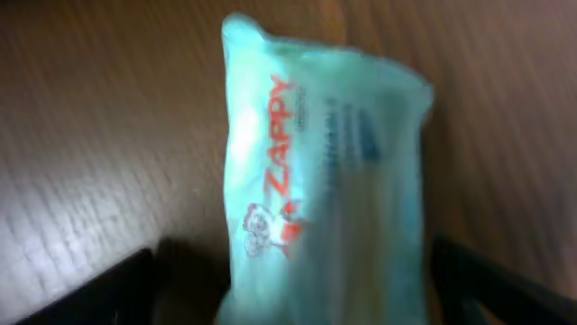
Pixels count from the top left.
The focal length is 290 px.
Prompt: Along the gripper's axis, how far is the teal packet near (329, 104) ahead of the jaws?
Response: 0.6 cm

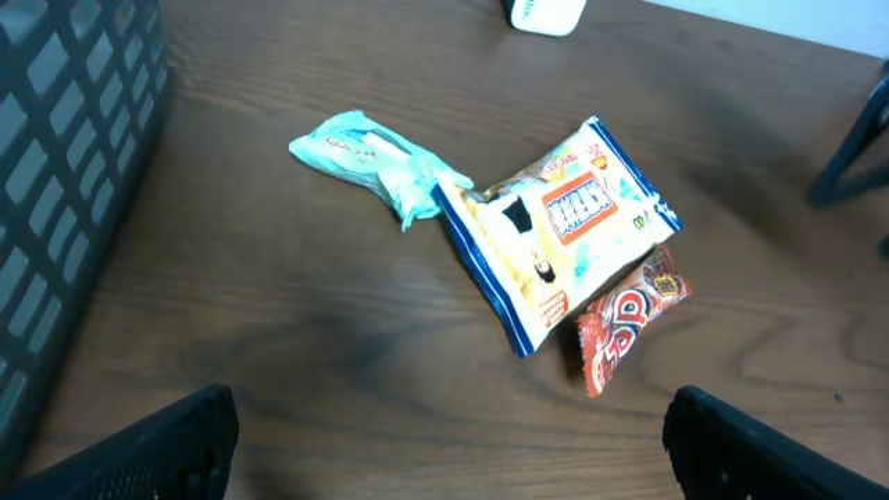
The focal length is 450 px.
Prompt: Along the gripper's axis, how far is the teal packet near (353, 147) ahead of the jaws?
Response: 27.0 cm

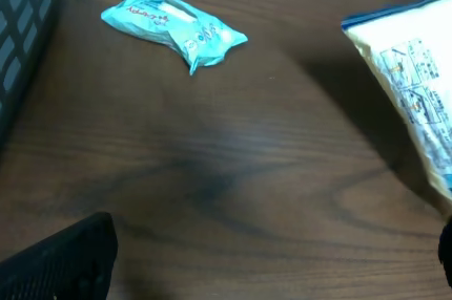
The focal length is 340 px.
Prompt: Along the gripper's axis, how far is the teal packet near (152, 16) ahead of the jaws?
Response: 27.0 cm

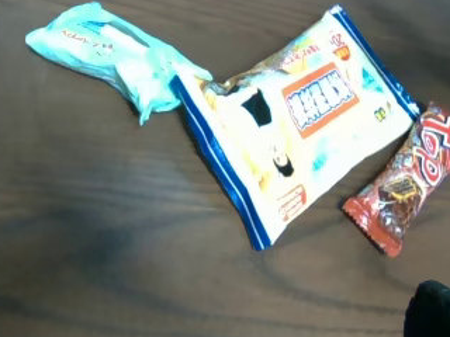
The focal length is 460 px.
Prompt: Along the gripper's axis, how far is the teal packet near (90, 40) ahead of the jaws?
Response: 26.9 cm

